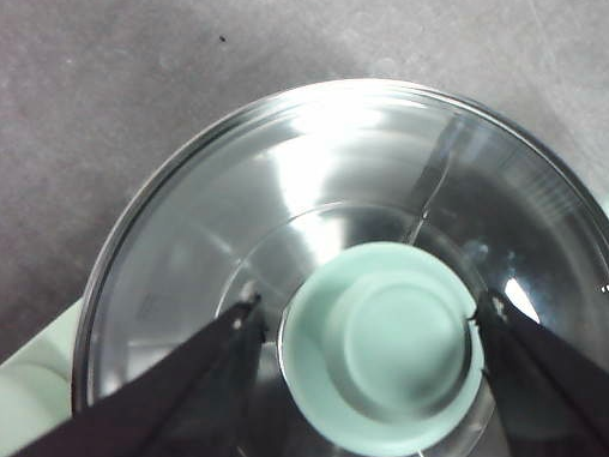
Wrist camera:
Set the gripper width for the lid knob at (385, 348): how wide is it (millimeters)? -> Roughly 48 millimetres.
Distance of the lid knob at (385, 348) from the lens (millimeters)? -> Roughly 110 millimetres.
